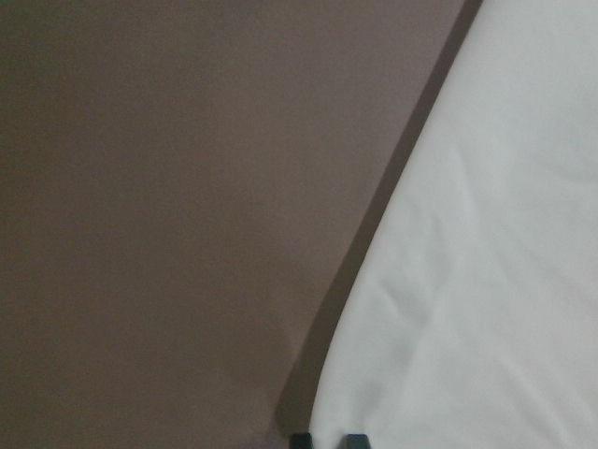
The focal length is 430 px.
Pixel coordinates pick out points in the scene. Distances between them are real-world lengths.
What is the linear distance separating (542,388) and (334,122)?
136mm

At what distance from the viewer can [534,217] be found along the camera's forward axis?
0.179 metres

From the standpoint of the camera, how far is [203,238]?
166 mm

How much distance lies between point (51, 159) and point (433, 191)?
147 millimetres

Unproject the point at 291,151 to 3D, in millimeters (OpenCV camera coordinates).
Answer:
(-3, -30, 171)

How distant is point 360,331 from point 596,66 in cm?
15.1

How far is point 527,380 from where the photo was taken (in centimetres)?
17.4

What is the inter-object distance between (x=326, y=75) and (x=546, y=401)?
0.158 metres

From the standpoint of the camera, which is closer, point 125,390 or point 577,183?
point 125,390

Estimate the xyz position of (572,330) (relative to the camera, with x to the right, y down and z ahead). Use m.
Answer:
(0.112, 0.042, 0.177)

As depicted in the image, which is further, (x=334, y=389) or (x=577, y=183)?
(x=577, y=183)

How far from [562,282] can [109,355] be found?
0.181 m

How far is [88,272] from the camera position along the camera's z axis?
0.527 ft

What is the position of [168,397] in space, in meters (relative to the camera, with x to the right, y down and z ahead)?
(-0.049, 0.063, 0.162)

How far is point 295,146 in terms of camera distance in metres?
0.171

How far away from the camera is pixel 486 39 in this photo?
0.180 m

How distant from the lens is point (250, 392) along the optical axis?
16.5 centimetres

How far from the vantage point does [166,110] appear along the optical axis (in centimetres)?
16.6

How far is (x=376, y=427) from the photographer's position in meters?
0.161
